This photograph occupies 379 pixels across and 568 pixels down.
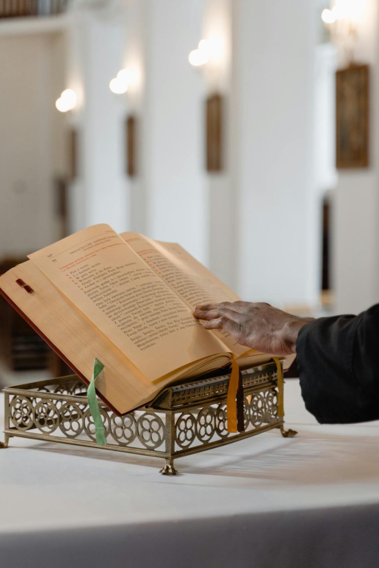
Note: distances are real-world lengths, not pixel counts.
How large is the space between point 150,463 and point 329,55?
1231 cm

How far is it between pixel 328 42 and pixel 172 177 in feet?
14.8

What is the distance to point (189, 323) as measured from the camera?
138 centimetres

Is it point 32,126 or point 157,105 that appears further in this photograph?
point 32,126

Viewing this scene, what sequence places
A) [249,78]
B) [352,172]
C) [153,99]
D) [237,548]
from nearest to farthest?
1. [237,548]
2. [352,172]
3. [249,78]
4. [153,99]

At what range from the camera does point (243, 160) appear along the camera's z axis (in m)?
7.42

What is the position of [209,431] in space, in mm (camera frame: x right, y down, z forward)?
(44, 328, 1672)

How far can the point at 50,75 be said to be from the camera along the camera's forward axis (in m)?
13.4

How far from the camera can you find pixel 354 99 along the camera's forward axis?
18.1 ft

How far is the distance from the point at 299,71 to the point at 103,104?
207 inches

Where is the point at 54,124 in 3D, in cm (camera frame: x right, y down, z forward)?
(-245, -290, 1361)

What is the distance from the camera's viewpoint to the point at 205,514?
1.03m

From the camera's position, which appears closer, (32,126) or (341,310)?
(341,310)

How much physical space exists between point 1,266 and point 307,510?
572 cm

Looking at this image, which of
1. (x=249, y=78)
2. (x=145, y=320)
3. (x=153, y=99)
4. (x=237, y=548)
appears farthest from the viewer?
(x=153, y=99)

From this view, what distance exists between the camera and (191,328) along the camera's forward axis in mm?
1365

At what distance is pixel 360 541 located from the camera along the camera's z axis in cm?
109

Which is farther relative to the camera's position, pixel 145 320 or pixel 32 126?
pixel 32 126

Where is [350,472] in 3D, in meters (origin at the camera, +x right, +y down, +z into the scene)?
(0.27, 0.32, 1.26)

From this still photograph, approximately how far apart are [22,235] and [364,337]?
1280 centimetres

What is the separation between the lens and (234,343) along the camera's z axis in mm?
1458

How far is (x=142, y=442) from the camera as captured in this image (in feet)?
4.25

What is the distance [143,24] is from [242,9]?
255 centimetres
